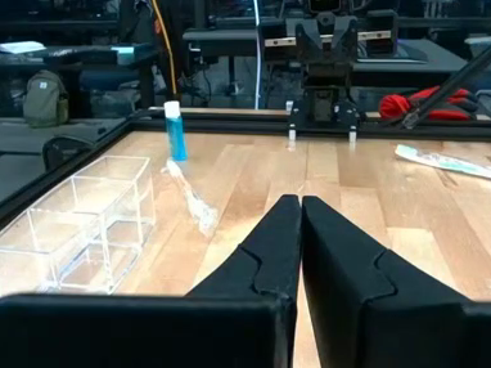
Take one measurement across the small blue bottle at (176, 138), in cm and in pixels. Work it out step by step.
Actual size ≈ 9.6 cm
Edges: (171, 100), (179, 160)
Size in pixels = sqrt((179 - 171)^2 + (160 - 100)^2) = 61 px
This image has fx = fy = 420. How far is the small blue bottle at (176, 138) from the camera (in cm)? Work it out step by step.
Depth = focal length * actual size / size in pixels = 420 * 9.6 / 61 = 66.1 cm
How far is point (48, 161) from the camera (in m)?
0.66
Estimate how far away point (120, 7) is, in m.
3.44
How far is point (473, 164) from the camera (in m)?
0.63
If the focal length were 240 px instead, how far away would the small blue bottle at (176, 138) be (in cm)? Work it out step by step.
Depth = focal length * actual size / size in pixels = 240 * 9.6 / 61 = 37.8 cm
